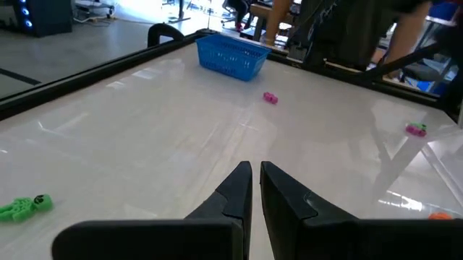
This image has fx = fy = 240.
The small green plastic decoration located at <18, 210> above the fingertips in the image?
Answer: nope
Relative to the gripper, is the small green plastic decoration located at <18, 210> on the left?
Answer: yep
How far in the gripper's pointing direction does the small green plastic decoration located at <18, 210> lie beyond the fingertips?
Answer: about 0.066 m
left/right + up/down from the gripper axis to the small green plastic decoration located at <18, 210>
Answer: left by 0.194 m, down by 0.075 m
